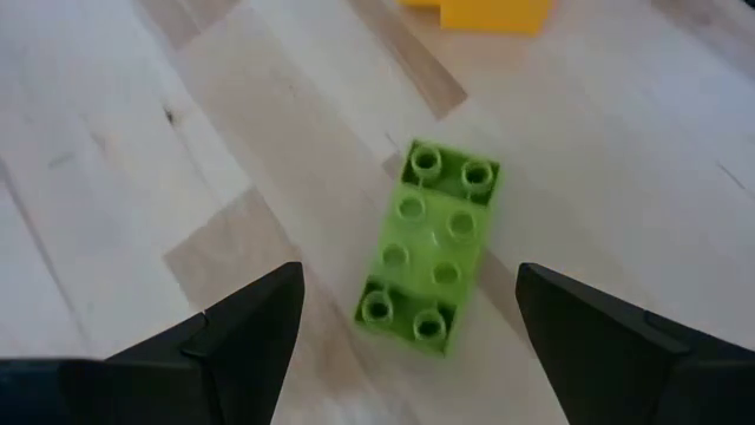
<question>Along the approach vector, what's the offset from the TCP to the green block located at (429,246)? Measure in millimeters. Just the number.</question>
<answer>14</answer>
